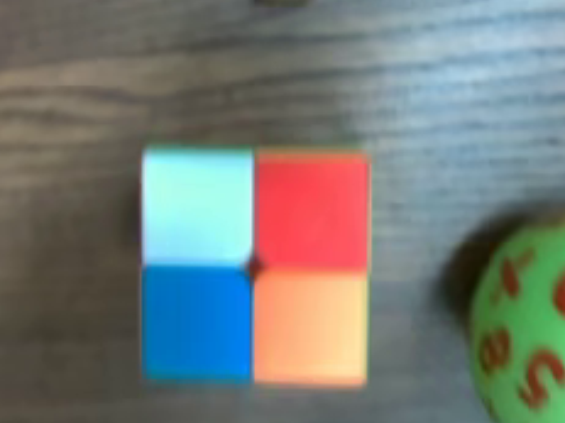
What's the as-the-crow-flies distance from the point at (72,99) to the point at (465,3), in inches? Reply in plain English. The estimated distance from the point at (465,3) to the point at (72,99) is 4.3 in.
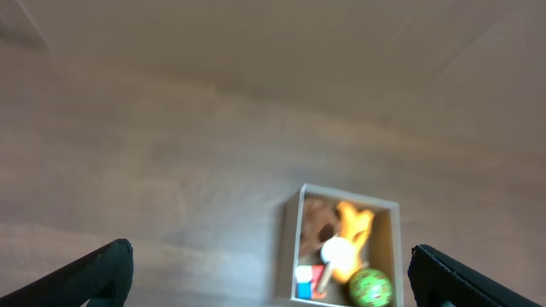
What's the as-the-crow-flies distance from the point at (209,173) to the point at (455,22), in inches? Reply in plain English. The estimated distance from the point at (455,22) to the point at (209,173) is 20.1 in.
